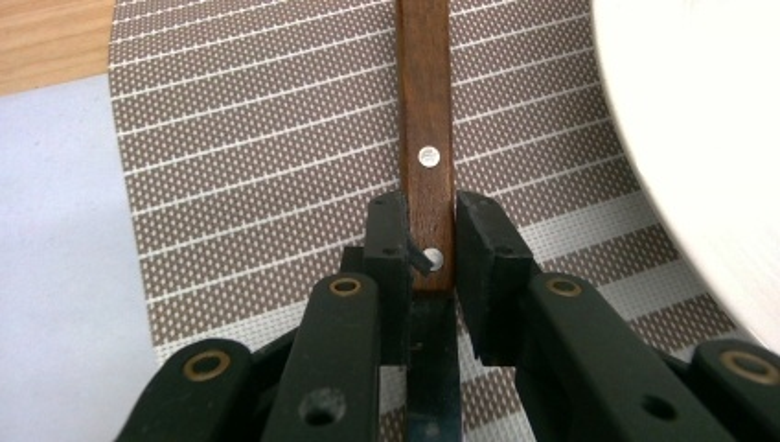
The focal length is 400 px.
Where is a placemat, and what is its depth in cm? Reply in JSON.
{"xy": [256, 93], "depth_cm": 12.5}
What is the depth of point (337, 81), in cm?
12.7
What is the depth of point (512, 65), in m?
0.131
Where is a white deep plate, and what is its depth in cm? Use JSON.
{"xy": [688, 50], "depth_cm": 11.0}
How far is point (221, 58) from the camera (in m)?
0.128
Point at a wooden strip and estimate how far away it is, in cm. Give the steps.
Position in the image: (435, 207)
Opposite edges: (402, 146), (452, 145)
Size in the image = √((452 - 402)² + (146 - 145)²) = 50 px
Physical size ≈ 1.2 cm
Distance from the camera = focal length × physical size / size in the image = 400 × 1.2 / 50 = 9.6 cm
